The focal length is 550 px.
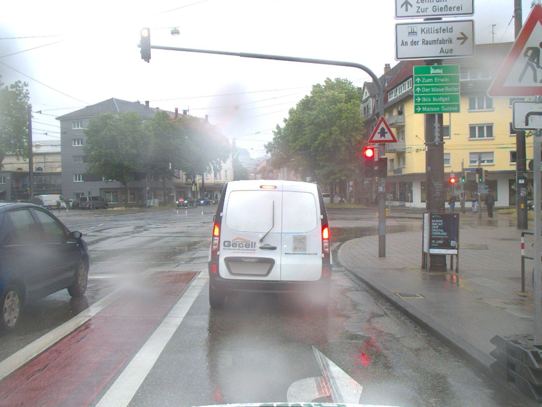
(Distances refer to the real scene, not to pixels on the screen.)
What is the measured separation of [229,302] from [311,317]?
3.69ft

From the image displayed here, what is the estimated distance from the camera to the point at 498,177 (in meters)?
55.6

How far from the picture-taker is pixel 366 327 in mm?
7190

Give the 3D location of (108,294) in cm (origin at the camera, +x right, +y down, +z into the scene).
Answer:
(-269, 143, 907)

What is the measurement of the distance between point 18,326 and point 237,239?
283 cm

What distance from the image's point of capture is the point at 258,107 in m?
7.42

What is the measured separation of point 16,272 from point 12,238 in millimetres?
406

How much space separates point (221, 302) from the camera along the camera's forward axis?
7.39 meters

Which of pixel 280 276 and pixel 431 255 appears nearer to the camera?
pixel 280 276

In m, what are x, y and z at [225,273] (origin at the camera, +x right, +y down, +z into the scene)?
(-0.61, 0.91, 7.39)

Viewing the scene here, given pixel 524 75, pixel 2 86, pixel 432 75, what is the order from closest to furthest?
pixel 524 75
pixel 432 75
pixel 2 86

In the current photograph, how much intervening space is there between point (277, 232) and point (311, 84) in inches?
234

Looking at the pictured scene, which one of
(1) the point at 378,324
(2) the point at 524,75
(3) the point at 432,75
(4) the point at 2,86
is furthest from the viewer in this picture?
(4) the point at 2,86

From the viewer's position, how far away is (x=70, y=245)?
8164 mm

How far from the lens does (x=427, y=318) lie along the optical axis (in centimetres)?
697

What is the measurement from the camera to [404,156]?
12.4 metres

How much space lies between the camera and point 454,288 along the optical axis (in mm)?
12078

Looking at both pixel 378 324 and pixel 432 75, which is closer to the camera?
pixel 378 324

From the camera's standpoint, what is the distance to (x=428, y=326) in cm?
664

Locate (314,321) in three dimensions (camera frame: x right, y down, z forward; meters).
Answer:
(0.58, 1.49, 7.26)

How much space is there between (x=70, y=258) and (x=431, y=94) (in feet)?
26.6

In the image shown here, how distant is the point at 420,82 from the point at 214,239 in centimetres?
679

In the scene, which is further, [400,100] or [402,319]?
[400,100]
